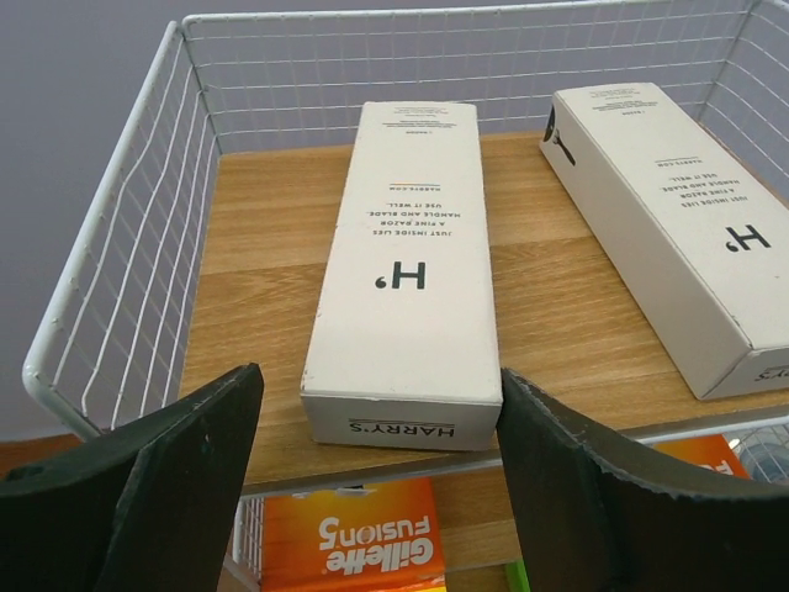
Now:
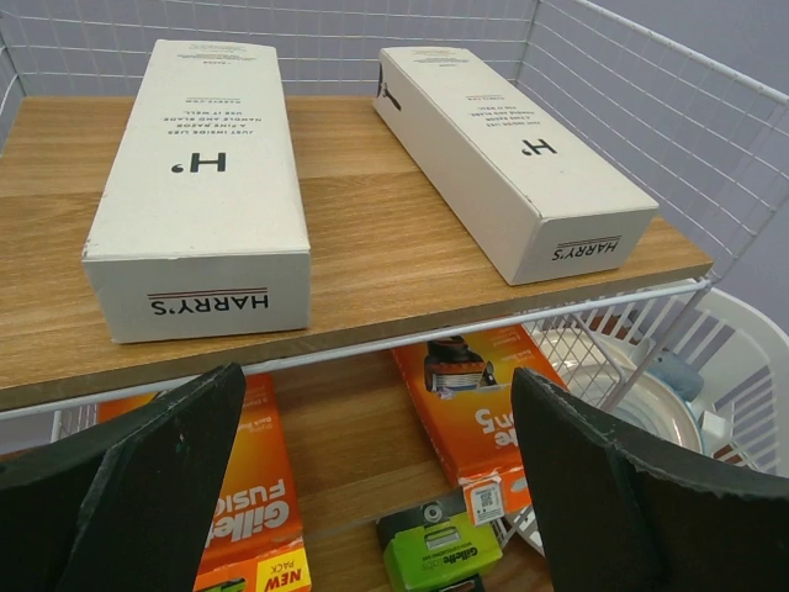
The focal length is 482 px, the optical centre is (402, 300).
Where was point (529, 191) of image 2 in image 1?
[737, 309]
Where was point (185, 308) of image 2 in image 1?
[378, 430]
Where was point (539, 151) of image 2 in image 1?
[747, 244]
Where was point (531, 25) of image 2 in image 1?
[735, 42]
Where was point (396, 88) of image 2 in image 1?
[570, 140]
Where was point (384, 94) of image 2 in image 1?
[554, 140]
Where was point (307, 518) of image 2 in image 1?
[447, 553]
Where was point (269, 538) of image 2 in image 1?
[414, 573]
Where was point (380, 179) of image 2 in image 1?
[550, 248]
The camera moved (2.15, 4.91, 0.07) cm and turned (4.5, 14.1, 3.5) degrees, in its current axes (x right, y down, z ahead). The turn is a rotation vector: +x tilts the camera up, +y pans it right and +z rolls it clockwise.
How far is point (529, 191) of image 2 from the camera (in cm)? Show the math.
Match in image 1: (737, 309)
Lens distortion: small
Without the rotation = (737, 309) rotated by (-4.5, -14.1, -3.5) degrees = (586, 329)
Parallax in y = 329 - 191 = 138 px
Pixels from centre = 329 - 300 = 29 px
Depth = (focal length * move down - pixels from centre * move ahead) / parallax = (482 * 4.91 - 29 * 0.07) / 138 = (2366.62 - 2.03) / 138 = 2364.59 / 138 = 17.1 cm
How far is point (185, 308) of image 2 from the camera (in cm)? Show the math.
Match in image 1: (378, 430)
Lens distortion: small
Without the rotation = (378, 430) rotated by (-4.5, -14.1, -3.5) degrees = (263, 483)
Parallax in y = 483 - 308 = 175 px
Pixels from centre = 483 - 300 = 183 px
Depth = (focal length * move down - pixels from centre * move ahead) / parallax = (482 * 4.91 - 183 * 0.07) / 175 = (2366.62 - 12.81) / 175 = 2353.81 / 175 = 13.5 cm
